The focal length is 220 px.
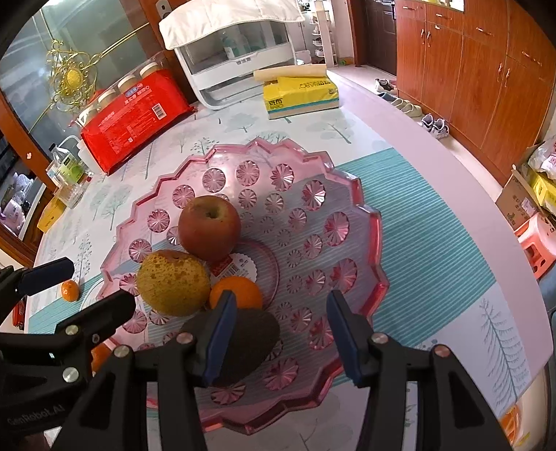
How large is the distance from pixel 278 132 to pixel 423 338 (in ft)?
1.176

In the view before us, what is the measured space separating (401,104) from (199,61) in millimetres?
1842

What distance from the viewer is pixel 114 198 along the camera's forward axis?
397 mm

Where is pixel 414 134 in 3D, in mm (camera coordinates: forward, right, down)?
(293, 221, -152)

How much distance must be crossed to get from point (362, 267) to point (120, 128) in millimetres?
603

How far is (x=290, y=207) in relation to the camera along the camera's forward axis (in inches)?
8.93

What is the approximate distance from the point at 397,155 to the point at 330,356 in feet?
0.911

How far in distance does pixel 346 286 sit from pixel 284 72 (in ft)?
1.256

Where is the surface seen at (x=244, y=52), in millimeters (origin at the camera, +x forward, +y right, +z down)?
(378, -74, -385)

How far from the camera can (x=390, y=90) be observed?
171.9 cm

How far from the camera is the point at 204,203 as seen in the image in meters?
0.210

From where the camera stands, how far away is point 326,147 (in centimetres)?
31.1

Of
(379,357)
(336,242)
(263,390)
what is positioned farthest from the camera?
(336,242)

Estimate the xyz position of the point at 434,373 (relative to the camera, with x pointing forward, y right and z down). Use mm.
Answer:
(48, 53, 50)

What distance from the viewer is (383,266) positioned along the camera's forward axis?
19.7 centimetres

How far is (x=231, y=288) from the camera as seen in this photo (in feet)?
0.589

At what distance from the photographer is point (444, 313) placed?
6.06 inches

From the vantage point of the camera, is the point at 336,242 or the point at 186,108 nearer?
the point at 336,242

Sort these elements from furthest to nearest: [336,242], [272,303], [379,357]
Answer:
[272,303] → [336,242] → [379,357]

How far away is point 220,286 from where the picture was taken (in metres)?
0.183

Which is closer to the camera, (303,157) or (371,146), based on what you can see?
(303,157)

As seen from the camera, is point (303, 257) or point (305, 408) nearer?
point (305, 408)

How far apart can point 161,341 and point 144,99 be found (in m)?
0.548
